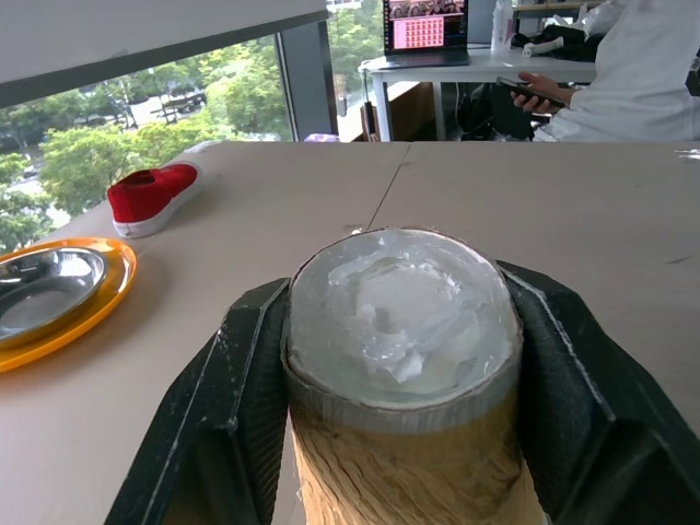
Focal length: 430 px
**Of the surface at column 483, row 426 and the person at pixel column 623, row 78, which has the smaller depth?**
the surface at column 483, row 426

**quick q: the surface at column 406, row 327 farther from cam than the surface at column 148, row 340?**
no

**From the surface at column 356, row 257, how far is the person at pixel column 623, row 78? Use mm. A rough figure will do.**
~1070 millimeters

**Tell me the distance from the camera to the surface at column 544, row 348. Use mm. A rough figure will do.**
~70 millimeters

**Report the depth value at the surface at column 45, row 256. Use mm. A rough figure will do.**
~426 millimeters

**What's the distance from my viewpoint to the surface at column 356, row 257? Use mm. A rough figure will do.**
~99 millimeters

